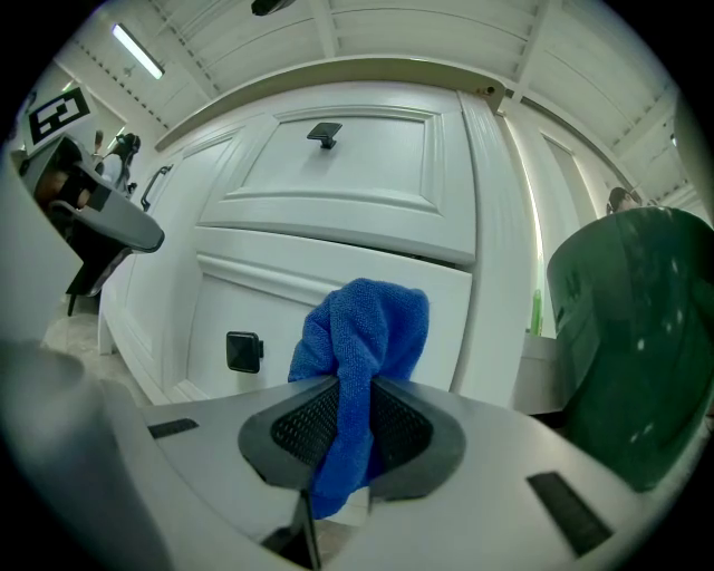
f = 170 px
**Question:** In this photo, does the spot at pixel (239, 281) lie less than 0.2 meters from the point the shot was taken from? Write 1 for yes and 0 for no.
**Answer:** 1

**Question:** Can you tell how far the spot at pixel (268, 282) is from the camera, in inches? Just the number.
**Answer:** 5.0

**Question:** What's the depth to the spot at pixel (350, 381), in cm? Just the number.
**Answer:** 9.7

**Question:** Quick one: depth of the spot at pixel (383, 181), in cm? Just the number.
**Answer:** 13.4

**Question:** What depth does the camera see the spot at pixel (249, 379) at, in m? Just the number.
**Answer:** 0.122

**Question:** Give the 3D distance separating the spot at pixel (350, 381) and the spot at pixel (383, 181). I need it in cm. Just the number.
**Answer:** 16.2

